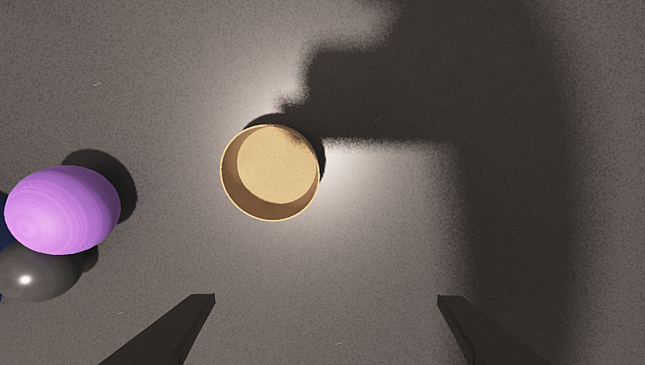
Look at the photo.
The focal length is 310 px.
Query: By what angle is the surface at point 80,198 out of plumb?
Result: Around 27°
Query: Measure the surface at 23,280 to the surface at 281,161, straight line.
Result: Around 21.1cm
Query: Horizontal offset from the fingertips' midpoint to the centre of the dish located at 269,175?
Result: Around 4.7cm
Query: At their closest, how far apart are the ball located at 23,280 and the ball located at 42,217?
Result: Around 0.7cm
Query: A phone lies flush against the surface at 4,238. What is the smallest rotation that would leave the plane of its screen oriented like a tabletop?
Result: Around 90°
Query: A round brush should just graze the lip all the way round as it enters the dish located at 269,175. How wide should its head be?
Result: Around 7.0cm
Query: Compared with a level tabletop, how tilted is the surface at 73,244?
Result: Around 50°
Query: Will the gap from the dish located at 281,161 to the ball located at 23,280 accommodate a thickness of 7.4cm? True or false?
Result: True
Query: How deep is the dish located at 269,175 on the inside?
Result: Around 2.5cm
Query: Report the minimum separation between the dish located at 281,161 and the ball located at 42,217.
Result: Around 8.7cm
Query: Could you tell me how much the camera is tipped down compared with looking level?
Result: Around 72°
